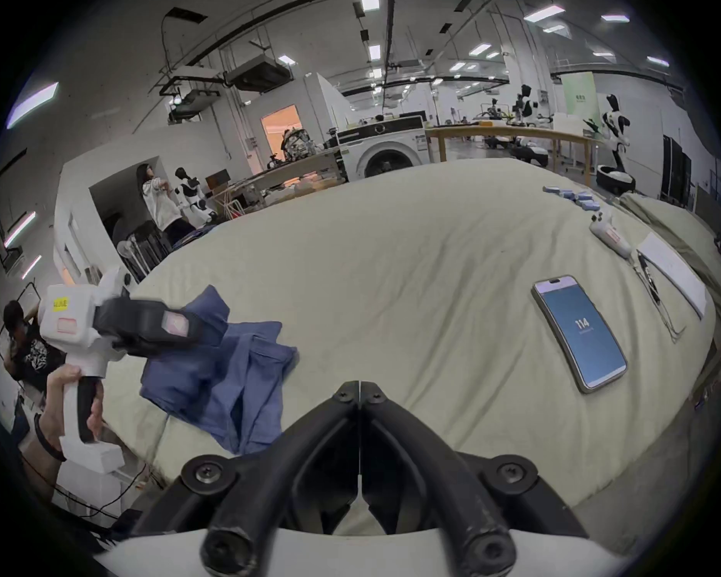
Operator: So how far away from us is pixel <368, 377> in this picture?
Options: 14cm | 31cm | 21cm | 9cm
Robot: 21cm
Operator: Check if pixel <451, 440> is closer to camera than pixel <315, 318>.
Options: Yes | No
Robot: Yes
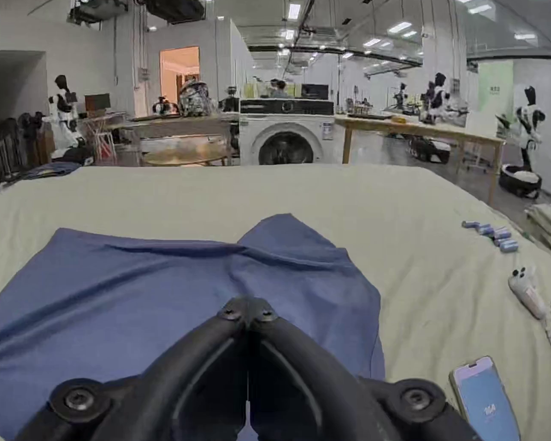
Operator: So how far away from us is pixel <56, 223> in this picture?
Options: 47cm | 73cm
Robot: 47cm
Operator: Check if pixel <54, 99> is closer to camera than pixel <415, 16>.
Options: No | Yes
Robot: Yes
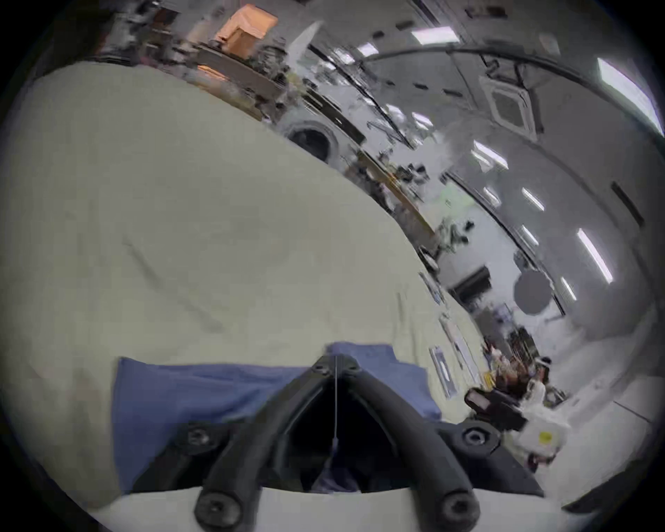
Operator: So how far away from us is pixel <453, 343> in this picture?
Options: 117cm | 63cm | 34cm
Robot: 63cm
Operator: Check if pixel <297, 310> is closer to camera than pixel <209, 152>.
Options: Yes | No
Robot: Yes
